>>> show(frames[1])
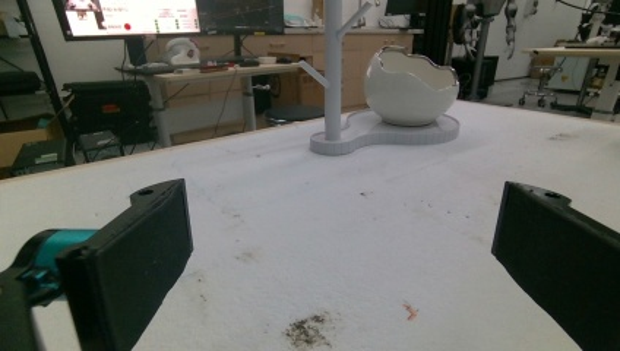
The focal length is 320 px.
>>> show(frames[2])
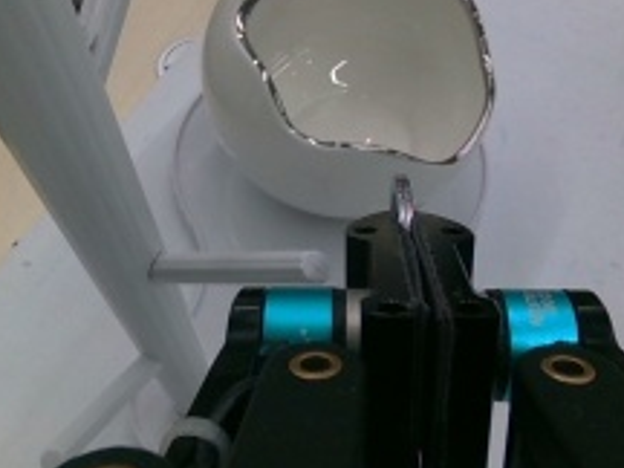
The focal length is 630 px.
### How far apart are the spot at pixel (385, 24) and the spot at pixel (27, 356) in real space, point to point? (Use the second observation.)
Estimated: 9.1 inches.

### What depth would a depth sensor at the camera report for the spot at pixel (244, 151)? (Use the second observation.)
Its depth is about 10.6 inches.

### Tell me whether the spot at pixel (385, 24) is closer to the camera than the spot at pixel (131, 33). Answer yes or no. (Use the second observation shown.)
yes

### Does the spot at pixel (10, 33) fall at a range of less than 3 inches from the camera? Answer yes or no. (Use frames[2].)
no

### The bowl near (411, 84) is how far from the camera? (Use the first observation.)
Roughly 16.2 inches.

